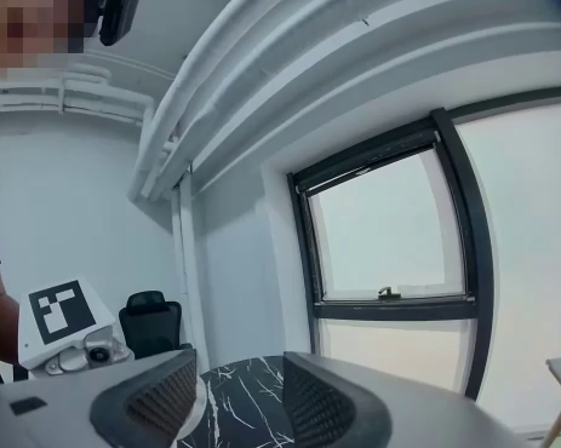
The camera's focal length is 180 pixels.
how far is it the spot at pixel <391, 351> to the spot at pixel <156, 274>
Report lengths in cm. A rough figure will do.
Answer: Around 180 cm
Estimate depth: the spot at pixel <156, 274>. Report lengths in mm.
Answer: Around 1315 mm
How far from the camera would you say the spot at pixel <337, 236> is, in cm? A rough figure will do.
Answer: Around 111 cm
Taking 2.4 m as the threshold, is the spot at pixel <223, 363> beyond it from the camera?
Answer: No
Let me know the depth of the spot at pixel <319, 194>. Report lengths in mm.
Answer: Around 1193 mm
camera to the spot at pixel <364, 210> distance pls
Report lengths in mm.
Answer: Around 1024 mm
